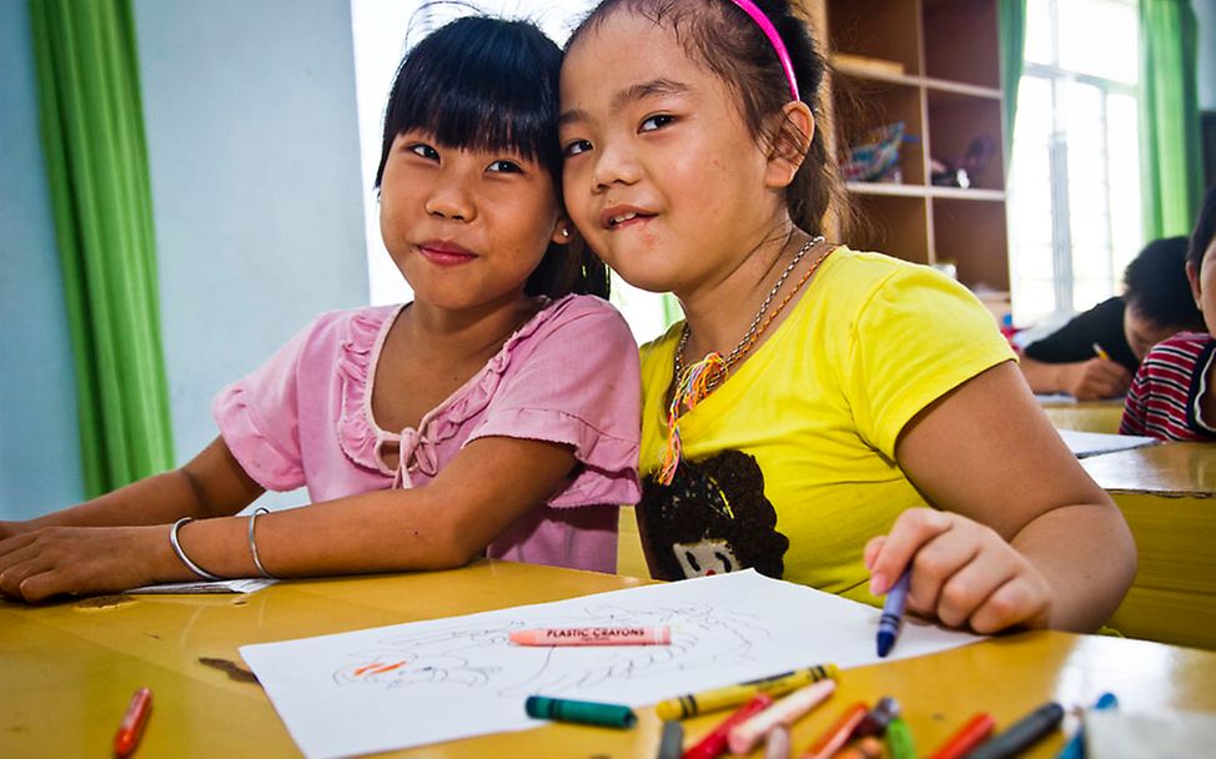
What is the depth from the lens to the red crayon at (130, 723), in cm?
49.0
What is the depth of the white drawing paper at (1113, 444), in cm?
149.7
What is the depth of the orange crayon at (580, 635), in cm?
58.4
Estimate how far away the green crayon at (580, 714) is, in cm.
45.7
